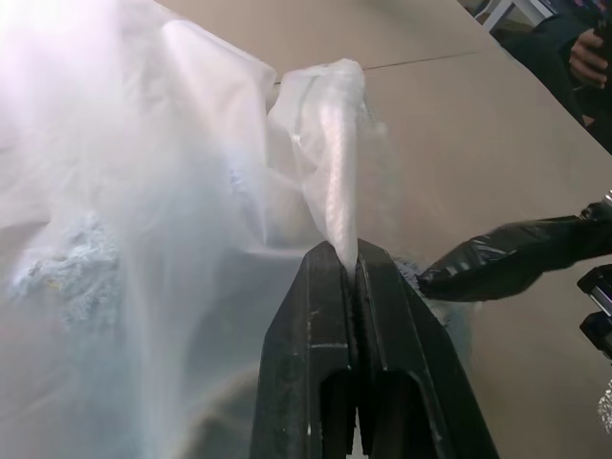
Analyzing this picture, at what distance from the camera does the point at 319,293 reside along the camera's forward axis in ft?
0.227

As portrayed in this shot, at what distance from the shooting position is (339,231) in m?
0.082

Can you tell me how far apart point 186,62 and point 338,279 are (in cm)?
16.7

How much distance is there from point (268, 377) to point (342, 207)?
0.134ft

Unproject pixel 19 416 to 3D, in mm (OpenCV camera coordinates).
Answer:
(-87, 57, 113)

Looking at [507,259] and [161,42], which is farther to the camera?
[161,42]

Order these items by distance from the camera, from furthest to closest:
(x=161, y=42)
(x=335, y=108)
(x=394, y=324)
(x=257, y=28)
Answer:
(x=257, y=28) > (x=161, y=42) > (x=335, y=108) > (x=394, y=324)

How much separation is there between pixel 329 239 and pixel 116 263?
0.292ft

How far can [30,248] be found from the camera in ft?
0.435

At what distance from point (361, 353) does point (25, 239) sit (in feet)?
0.435

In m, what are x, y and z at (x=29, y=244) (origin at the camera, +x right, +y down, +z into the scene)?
(-0.100, 0.005, 0.133)

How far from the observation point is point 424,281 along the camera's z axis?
0.137 m

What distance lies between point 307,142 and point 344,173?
0.89 inches

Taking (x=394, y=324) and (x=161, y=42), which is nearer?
(x=394, y=324)

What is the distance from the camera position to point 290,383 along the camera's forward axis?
0.185ft

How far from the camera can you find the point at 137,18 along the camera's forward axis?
8.18 inches

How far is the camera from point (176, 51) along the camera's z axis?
19.7cm

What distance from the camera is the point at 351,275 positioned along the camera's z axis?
77 mm

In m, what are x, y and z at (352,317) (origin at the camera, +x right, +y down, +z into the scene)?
(0.008, 0.016, 0.070)

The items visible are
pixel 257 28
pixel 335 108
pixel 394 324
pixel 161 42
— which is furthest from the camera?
pixel 257 28

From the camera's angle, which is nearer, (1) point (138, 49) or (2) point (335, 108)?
(2) point (335, 108)

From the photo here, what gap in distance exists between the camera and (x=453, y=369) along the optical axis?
0.193 ft

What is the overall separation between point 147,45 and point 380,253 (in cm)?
18.5
